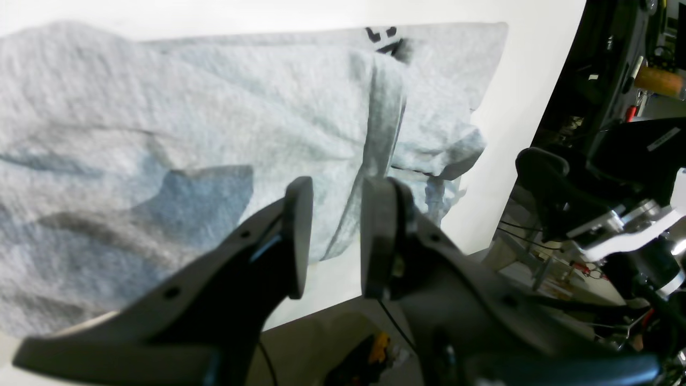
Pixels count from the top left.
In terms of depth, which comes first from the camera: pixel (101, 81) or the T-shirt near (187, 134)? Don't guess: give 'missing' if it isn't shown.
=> Pixel (101, 81).
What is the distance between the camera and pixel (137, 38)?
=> ~15.1 cm.
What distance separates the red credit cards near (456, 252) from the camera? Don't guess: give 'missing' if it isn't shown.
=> missing
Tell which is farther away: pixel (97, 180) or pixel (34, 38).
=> Pixel (97, 180).
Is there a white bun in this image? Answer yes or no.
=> No.
